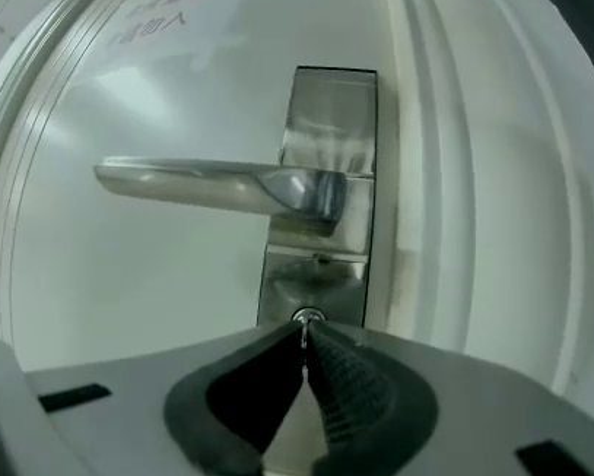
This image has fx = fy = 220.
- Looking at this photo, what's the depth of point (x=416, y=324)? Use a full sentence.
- The picture puts point (x=416, y=324) at a depth of 10.0 cm.
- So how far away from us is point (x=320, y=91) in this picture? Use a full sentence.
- The distance between the lens and point (x=320, y=91) is 14.1 cm.
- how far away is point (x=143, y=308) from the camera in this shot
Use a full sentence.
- Point (x=143, y=308) is at a depth of 15.2 cm.
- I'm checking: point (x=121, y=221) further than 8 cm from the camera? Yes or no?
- yes
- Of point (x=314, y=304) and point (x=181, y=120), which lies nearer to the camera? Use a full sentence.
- Comparing point (x=314, y=304) and point (x=181, y=120), the smaller distance from the camera belongs to point (x=314, y=304).
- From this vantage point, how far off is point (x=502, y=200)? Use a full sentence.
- Looking through the camera, point (x=502, y=200) is about 8.4 cm away.
